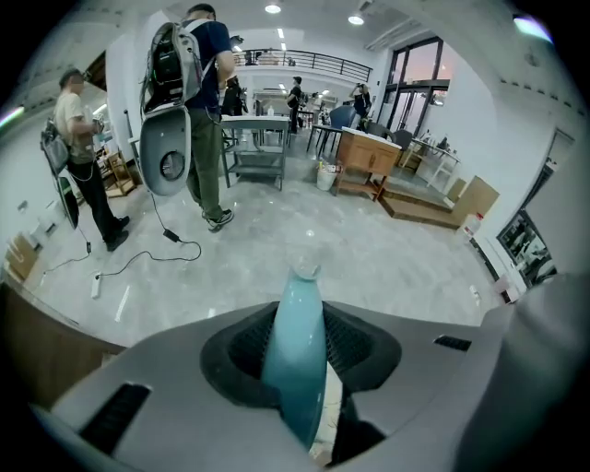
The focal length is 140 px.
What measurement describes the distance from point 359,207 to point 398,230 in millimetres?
494

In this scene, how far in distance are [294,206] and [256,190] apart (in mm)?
501

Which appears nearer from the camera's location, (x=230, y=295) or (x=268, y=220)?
(x=230, y=295)

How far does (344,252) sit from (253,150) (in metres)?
1.365

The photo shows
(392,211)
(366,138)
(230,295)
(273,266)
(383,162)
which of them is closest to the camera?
(230,295)

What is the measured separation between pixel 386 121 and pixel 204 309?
21.106ft

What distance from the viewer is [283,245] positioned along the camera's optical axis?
3.273 ft

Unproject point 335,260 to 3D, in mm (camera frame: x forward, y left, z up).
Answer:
(957, -276, -165)

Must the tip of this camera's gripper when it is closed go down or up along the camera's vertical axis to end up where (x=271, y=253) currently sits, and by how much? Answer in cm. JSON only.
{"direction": "down", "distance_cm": 6.1}

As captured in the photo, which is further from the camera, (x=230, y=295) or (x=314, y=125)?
(x=314, y=125)

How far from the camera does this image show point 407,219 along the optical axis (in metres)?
1.476

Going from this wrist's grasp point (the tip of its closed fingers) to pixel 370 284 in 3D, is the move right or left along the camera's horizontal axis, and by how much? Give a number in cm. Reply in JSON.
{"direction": "right", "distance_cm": 49.0}

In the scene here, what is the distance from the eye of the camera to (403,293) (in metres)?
0.813

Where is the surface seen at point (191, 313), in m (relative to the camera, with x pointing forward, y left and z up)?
(0.589, 0.563, -0.413)

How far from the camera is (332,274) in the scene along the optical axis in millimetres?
880

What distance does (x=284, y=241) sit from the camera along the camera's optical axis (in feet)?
3.352

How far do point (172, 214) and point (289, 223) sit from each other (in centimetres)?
115.4

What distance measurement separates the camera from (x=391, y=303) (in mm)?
759

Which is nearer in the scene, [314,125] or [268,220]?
[268,220]

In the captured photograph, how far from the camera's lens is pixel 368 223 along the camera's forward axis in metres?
1.304

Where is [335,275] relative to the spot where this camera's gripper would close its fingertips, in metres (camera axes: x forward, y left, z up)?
(0.767, -0.248, -0.196)

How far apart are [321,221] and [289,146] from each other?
1572mm

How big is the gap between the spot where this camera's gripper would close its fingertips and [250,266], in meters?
0.806

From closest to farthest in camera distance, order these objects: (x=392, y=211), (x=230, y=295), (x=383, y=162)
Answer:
(x=230, y=295) → (x=383, y=162) → (x=392, y=211)

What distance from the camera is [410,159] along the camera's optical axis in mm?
2353

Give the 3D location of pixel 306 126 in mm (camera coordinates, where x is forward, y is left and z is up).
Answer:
(4210, -375, 3955)

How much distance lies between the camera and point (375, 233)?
47.76 inches
